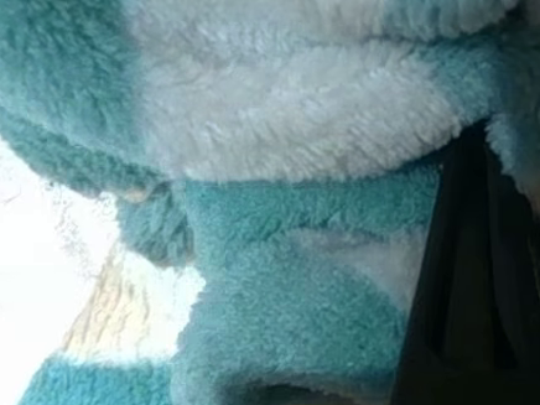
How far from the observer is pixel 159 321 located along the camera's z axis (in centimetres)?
17.6

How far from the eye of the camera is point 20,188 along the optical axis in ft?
0.658

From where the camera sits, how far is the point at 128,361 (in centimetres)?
17.7

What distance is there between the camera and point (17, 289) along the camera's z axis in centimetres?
20.1
